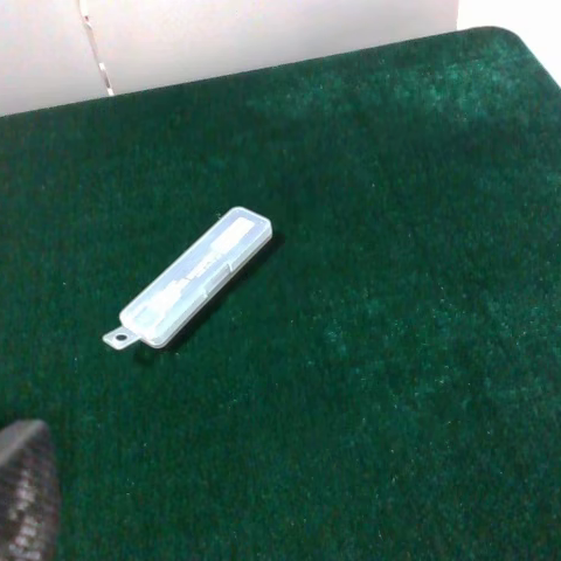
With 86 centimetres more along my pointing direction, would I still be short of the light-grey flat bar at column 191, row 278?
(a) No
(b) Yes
a
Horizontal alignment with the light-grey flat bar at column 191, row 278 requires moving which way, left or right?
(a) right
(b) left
b
